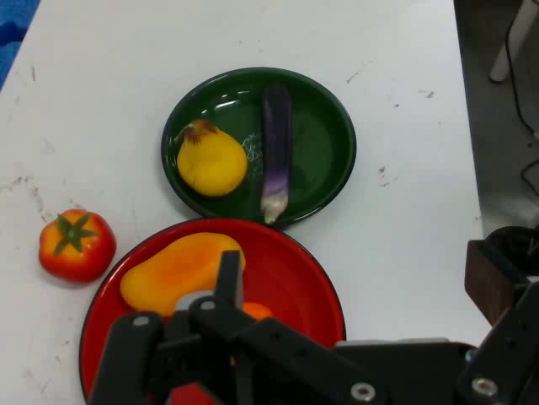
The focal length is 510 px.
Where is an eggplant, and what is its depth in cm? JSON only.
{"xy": [275, 94], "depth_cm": 60.8}
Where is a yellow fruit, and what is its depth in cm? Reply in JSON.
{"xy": [212, 159], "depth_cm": 52.4}
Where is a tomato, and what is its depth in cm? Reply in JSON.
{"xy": [77, 242], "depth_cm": 48.6}
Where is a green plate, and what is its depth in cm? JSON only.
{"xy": [225, 100], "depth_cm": 63.7}
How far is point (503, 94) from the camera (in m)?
1.404
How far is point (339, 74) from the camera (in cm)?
66.6
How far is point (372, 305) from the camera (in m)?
0.513
